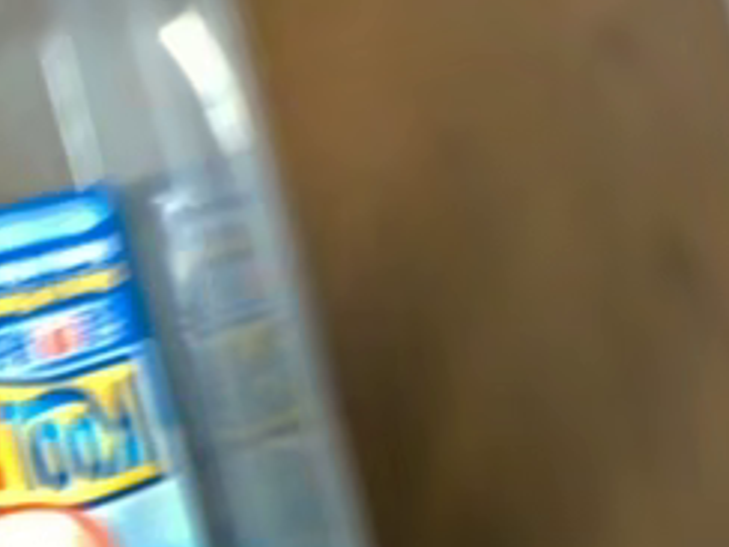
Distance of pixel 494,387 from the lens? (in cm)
40.0 cm
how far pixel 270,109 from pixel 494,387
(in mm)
146 mm
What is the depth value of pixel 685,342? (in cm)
46.7 cm
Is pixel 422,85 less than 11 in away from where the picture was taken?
No
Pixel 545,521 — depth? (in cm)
41.2 cm
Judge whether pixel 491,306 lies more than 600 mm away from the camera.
No
